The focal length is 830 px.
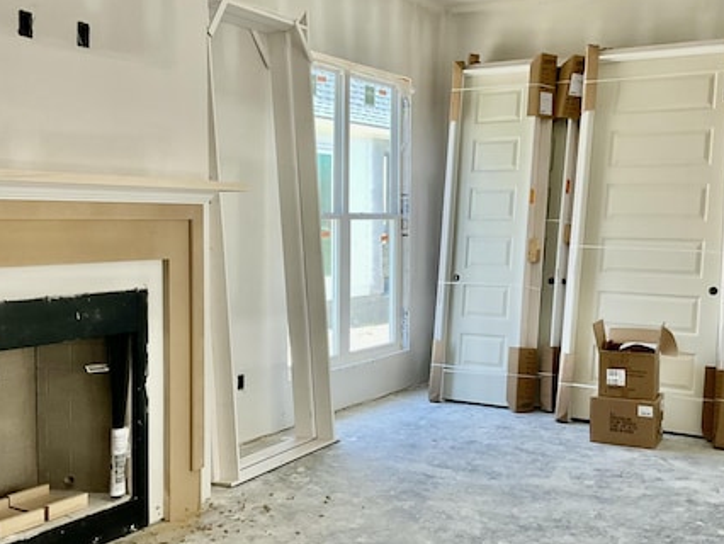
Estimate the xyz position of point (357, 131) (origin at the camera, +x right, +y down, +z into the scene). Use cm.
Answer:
(-3, -97, 572)

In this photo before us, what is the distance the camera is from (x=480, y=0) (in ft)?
20.9

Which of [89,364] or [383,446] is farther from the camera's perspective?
[383,446]

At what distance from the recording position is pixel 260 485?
403cm

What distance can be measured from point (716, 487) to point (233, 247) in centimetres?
282

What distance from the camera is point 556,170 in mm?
5783

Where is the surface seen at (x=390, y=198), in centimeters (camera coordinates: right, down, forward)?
(21, -54, 610)

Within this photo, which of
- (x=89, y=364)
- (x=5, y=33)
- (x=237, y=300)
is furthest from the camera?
(x=237, y=300)

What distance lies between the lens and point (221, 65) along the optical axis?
4.51 metres

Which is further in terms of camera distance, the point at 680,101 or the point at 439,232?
the point at 439,232

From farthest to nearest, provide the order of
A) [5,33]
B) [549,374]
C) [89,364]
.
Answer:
1. [549,374]
2. [89,364]
3. [5,33]

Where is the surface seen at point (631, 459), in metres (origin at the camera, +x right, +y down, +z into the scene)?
(1.49, 1.04, 4.58)

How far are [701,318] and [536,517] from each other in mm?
2167

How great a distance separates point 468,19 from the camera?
6524 millimetres

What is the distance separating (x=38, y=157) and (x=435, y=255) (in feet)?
13.3

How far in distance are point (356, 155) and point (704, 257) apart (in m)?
2.36

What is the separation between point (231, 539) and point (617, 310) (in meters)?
3.12

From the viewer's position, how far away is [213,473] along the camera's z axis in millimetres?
4054

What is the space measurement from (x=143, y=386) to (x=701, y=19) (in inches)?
175

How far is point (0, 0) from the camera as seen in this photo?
2827 mm

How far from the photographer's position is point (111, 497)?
3366 millimetres

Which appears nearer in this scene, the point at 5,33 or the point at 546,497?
the point at 5,33

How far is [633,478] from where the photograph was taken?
4.23 m
